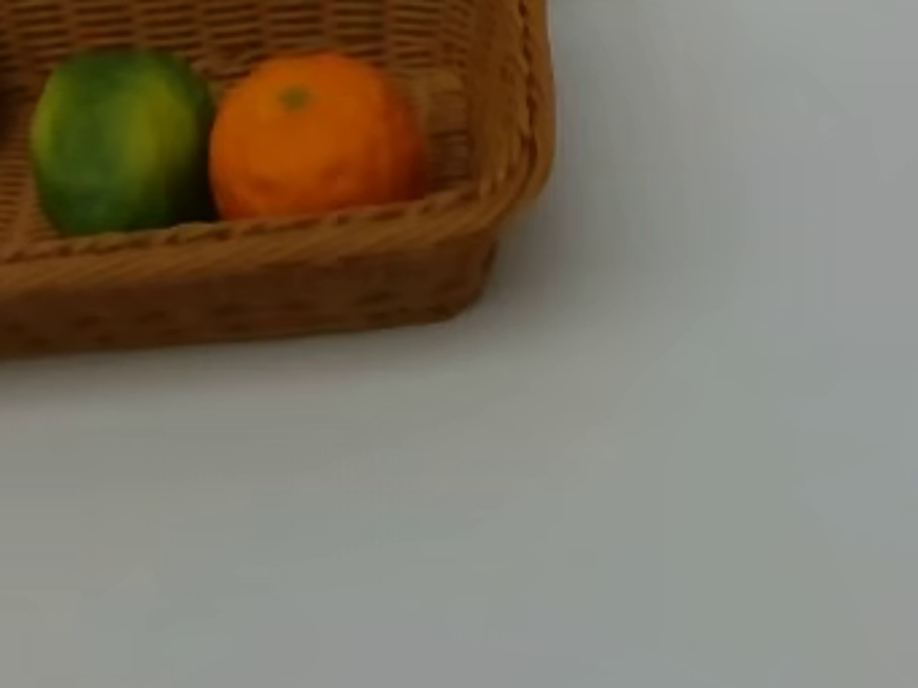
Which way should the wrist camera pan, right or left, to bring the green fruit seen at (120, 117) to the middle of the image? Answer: left
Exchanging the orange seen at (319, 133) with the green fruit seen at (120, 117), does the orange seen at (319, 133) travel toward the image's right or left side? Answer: left
